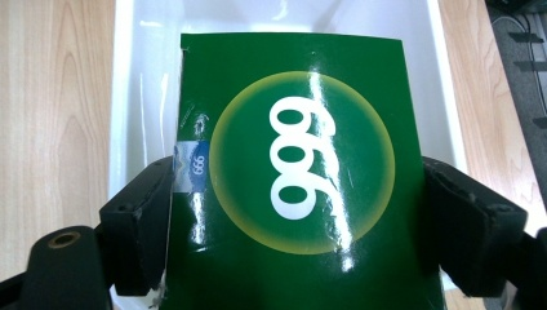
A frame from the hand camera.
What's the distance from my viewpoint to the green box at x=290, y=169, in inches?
About 3.3 in.
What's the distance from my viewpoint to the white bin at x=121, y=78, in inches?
About 10.0 in.
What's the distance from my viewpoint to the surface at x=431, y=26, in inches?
About 13.0 in.
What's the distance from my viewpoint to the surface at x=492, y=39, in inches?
About 13.6 in.
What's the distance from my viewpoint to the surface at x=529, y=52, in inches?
About 48.0 in.
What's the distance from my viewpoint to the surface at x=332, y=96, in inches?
About 3.5 in.
